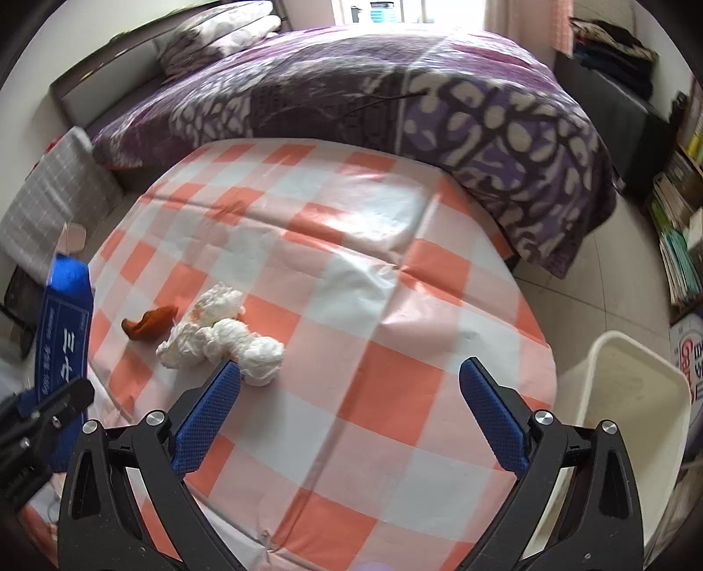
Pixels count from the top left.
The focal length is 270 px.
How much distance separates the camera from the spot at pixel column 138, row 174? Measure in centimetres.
about 79.0 centimetres
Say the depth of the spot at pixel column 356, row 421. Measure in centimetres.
about 16.1 centimetres
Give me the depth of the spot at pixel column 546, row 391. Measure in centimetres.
about 15.4 centimetres
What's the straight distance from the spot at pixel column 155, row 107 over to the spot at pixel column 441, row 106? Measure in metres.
about 0.825 metres
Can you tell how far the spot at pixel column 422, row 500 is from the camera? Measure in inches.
about 5.1 inches
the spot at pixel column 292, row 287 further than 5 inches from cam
yes
